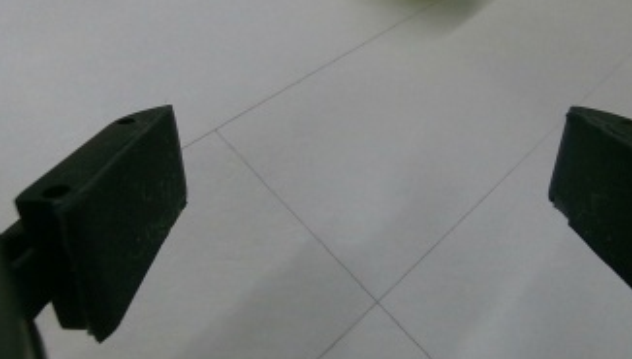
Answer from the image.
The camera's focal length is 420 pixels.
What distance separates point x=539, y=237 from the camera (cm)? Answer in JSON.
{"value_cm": 14.8}
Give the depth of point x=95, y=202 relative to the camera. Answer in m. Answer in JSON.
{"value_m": 0.067}
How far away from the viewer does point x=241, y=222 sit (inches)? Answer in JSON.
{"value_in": 5.9}
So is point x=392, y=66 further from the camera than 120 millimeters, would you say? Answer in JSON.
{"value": true}
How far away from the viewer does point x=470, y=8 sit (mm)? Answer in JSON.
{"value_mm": 222}
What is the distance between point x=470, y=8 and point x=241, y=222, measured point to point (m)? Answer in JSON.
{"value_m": 0.171}
